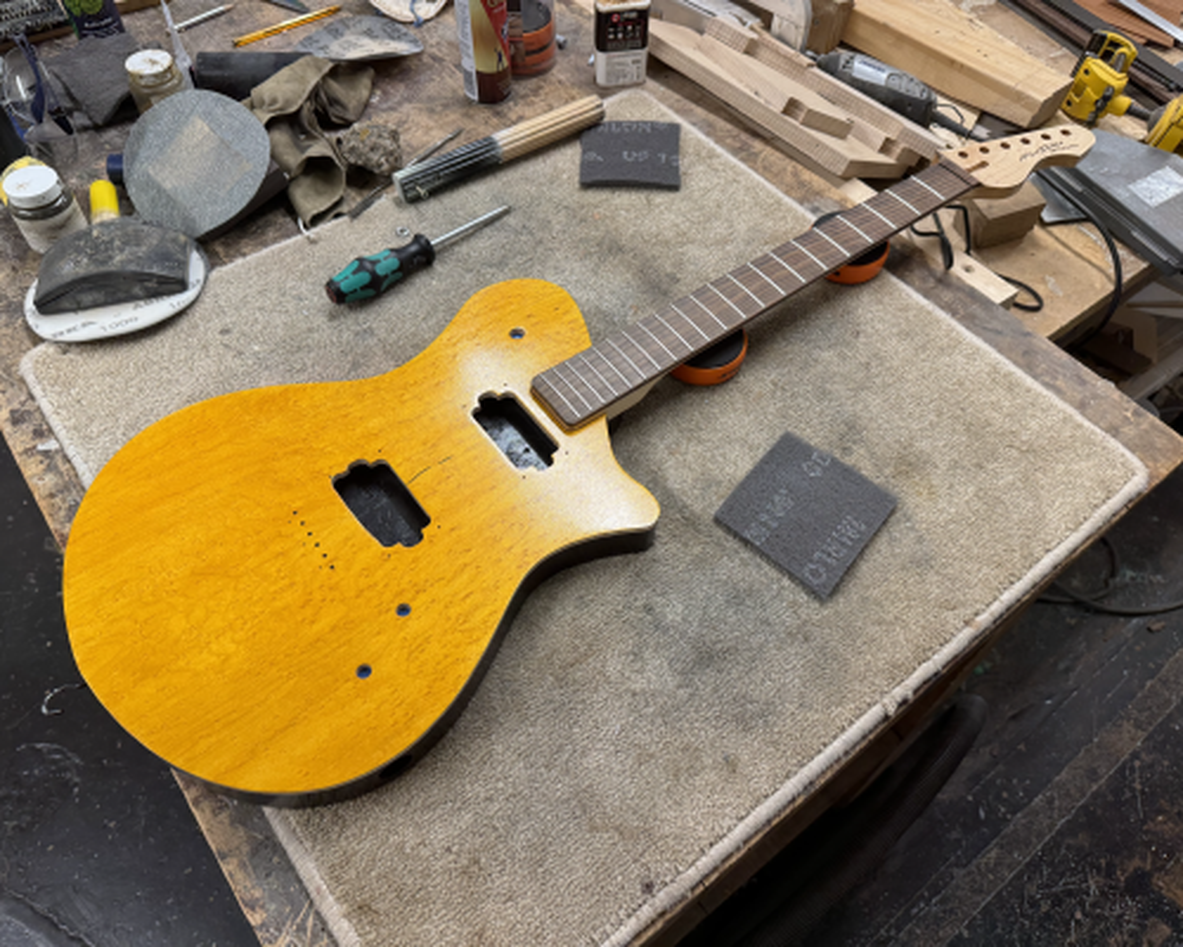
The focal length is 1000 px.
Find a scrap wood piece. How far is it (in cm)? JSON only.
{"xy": [765, 117], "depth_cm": 123.3}
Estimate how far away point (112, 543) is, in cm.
80.6
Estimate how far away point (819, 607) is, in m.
0.907
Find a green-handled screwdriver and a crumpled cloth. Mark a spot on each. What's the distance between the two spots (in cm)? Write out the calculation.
Green-handled screwdriver: at (398, 263), depth: about 107.1 cm
Crumpled cloth: at (306, 133), depth: about 118.1 cm
Gap across the image: about 22.0 cm
Depth gap = 118.1 - 107.1 = 11.0 cm
Straight-line distance = sqrt(gap across the image^2 + depth gap^2) = sqrt(22.0^2 + 11.0^2) = 24.6 cm
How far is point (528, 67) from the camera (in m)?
1.292
